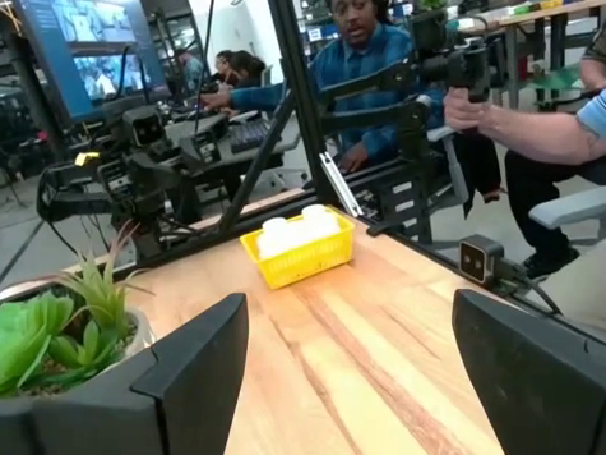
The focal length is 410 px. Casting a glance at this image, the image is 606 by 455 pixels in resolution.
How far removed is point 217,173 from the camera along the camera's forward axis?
127.4cm

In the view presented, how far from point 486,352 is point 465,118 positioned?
64.6 cm

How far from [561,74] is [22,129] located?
5419 millimetres

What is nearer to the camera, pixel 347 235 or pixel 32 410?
pixel 32 410

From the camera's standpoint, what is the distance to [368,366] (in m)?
0.403

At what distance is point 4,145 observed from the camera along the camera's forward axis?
14.176 feet

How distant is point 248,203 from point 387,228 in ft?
1.197

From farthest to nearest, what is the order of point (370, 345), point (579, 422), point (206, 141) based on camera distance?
point (206, 141)
point (370, 345)
point (579, 422)

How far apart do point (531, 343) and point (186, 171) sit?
1.950ft

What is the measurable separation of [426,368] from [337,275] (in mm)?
218

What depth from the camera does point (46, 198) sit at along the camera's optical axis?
0.824 m

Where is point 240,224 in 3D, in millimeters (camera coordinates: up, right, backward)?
(6, -125, -833)

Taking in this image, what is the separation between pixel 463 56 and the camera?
1.974ft

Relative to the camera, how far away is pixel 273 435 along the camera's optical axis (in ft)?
1.162

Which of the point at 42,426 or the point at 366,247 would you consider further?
the point at 366,247

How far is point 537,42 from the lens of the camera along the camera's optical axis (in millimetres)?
3988

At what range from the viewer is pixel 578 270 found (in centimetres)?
85.4

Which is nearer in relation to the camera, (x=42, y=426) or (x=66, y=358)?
(x=42, y=426)

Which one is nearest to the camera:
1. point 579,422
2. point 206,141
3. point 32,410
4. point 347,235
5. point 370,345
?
point 32,410

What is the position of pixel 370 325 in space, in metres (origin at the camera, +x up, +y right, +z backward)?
(-0.109, 0.076, -0.461)

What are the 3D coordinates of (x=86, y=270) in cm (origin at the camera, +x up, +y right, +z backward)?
(-3.4, -17.2, -33.0)

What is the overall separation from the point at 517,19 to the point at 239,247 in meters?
3.893

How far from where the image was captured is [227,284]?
0.632 metres
